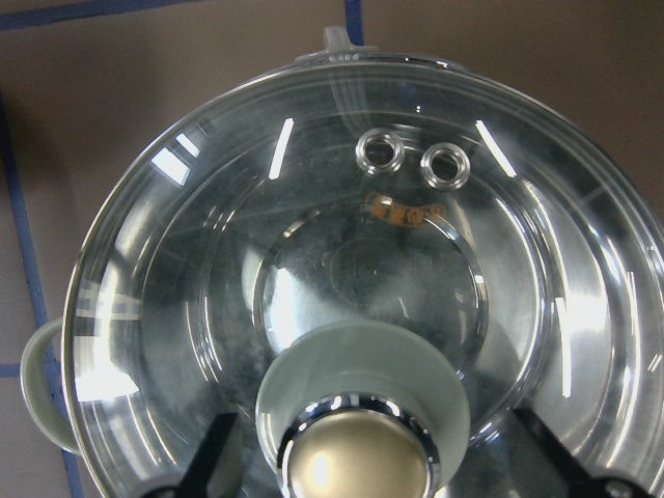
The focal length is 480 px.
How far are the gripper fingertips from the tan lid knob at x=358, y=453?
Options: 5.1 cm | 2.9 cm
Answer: 2.9 cm
